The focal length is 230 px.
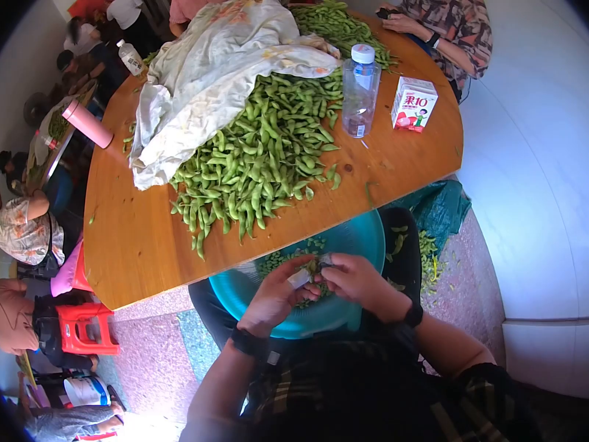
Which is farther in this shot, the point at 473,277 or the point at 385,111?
the point at 473,277

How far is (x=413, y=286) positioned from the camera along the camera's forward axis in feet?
1.466

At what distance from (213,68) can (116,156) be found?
1.395ft

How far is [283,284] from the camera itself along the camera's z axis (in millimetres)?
356

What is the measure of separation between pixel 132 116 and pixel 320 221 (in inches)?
29.39

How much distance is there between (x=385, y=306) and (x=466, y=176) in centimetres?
124.3

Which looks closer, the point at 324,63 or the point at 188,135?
the point at 324,63

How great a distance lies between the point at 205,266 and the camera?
0.360 m

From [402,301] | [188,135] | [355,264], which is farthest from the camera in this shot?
[188,135]

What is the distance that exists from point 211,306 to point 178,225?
0.225 m

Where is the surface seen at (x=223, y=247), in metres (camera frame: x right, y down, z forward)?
(-0.120, 0.045, 0.368)

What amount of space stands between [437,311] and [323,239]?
0.884 meters

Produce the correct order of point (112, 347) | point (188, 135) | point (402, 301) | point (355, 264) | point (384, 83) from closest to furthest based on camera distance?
point (402, 301), point (355, 264), point (188, 135), point (384, 83), point (112, 347)

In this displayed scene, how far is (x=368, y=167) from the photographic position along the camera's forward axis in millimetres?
378

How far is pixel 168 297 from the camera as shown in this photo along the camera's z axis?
113.7cm

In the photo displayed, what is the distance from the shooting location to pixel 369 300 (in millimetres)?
306

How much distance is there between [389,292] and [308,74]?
406mm

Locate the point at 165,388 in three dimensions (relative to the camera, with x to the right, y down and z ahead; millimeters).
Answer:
(-794, 1014, 927)

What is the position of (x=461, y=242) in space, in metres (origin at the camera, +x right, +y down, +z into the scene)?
(0.988, 0.131, 1.074)

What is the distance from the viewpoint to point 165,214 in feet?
1.332

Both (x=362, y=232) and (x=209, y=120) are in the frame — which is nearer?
(x=209, y=120)

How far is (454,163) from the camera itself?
0.361 m

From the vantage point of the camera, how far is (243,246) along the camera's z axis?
36.4 cm
